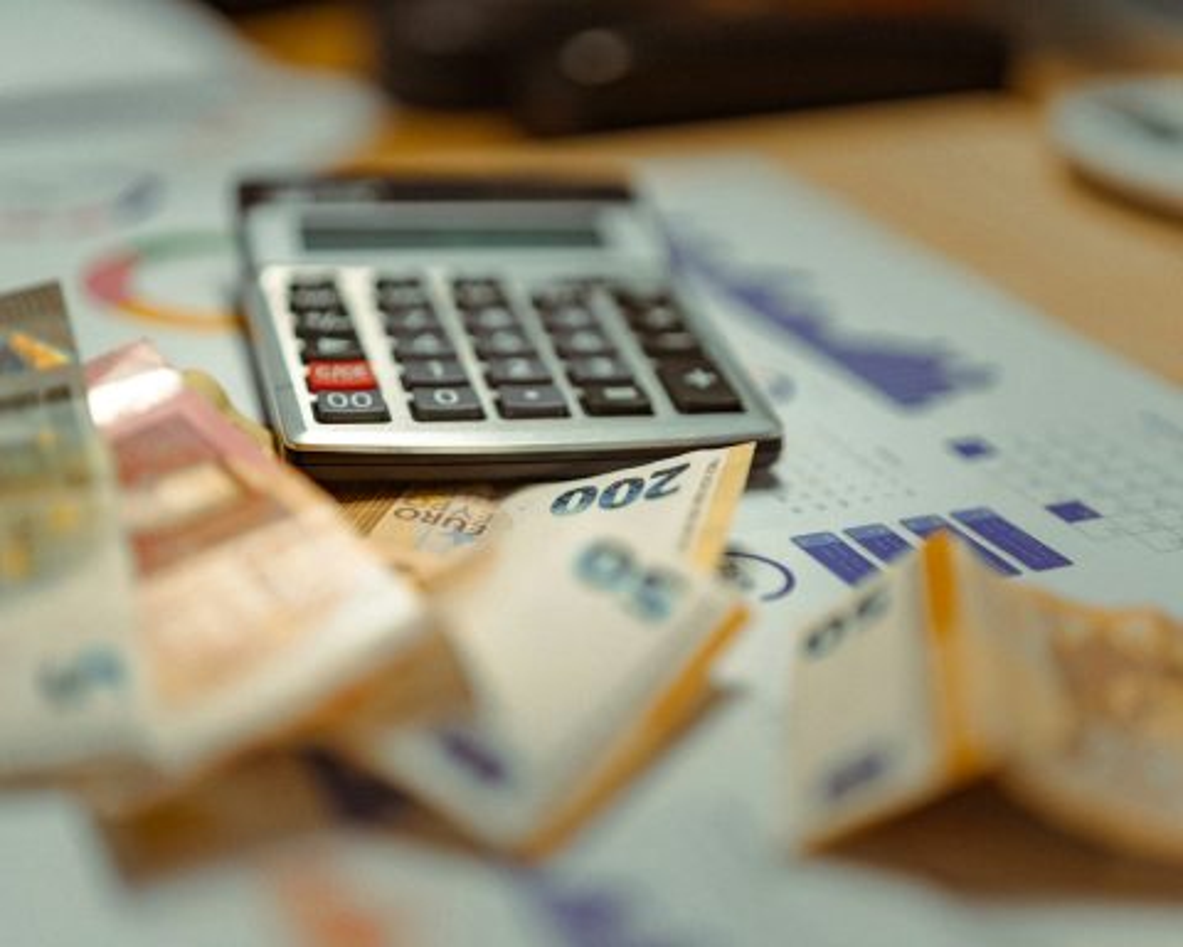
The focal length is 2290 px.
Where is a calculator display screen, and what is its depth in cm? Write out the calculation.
Pixel: (444, 237)
Edge pixels: (301, 237), (602, 237)
Size in pixels = 602 − 301 = 301 px
Real size ≈ 7.1 cm
Distance = focal length × real size / size in pixels = 2290 × 7.1 / 301 = 54.0 cm
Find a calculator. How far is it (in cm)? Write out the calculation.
Pixel: (479, 329)
Edge pixels: (247, 289), (760, 393)
Size in pixels = √((760 − 247)² + (393 − 289)²) = 523 px
Real size ≈ 11.0 cm
Distance = focal length × real size / size in pixels = 2290 × 11.0 / 523 = 48.2 cm
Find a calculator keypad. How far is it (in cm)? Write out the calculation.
Pixel: (504, 353)
Edge pixels: (296, 344), (720, 373)
Size in pixels = √((720 − 296)² + (373 − 344)²) = 425 px
Real size ≈ 8.8 cm
Distance = focal length × real size / size in pixels = 2290 × 8.8 / 425 = 47.4 cm
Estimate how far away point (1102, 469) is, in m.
0.478
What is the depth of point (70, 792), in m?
0.360
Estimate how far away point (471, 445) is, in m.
0.442
